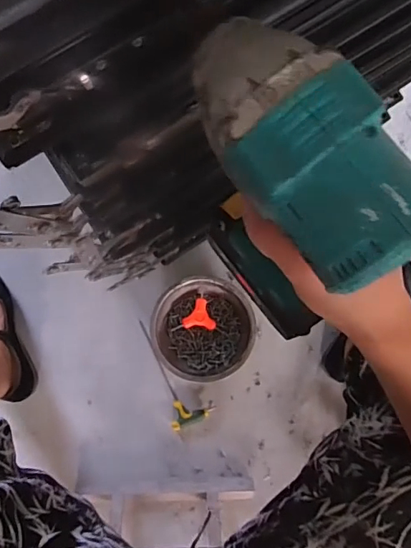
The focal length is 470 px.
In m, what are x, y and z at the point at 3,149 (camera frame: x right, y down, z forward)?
(-0.124, -0.076, 0.289)

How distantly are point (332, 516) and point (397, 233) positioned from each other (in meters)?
0.336

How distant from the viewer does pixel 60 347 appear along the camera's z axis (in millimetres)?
855

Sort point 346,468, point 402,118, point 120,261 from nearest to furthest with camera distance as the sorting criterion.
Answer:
point 346,468
point 120,261
point 402,118

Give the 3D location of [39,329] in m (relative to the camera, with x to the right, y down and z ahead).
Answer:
(-0.303, 0.101, 0.848)

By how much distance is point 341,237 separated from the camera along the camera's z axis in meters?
0.183

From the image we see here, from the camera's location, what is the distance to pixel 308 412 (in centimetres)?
87.9

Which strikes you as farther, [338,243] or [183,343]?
[183,343]

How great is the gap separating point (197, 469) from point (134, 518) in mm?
141

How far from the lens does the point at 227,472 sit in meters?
0.846

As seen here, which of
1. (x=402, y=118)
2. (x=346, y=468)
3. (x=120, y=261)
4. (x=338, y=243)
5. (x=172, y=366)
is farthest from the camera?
(x=402, y=118)

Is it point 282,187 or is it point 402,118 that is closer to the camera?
point 282,187

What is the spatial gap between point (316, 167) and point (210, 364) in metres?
0.705

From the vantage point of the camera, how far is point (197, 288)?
2.799ft

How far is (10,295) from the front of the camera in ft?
2.725

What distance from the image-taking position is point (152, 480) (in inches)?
33.20

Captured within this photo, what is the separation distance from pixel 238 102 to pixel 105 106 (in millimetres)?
151

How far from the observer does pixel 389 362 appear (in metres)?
0.270

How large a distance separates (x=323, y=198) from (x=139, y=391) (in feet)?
2.452

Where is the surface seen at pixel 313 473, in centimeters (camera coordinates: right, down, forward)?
(10.7, 19.9, 46.5)

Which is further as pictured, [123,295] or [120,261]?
[123,295]

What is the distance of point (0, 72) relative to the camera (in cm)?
23.4

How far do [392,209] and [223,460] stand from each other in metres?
0.775
